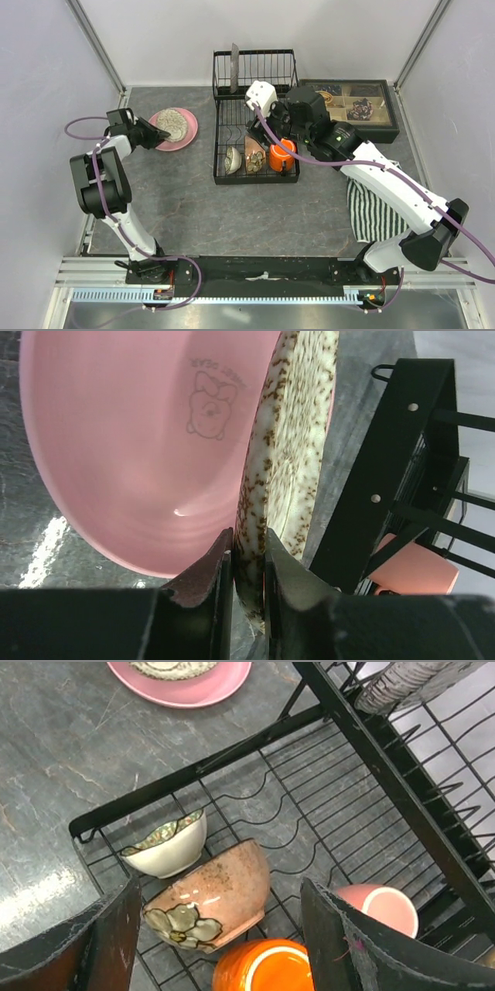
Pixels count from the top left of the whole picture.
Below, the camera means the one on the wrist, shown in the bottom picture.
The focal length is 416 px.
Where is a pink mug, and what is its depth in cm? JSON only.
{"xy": [377, 906], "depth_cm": 37.8}
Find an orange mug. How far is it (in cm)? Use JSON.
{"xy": [270, 989], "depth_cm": 35.0}
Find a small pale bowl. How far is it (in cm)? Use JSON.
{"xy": [170, 847], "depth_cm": 39.1}
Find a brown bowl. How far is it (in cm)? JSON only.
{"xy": [206, 895], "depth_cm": 33.5}
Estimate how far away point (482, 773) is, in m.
0.557
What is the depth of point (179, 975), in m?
0.439
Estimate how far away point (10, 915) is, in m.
0.419
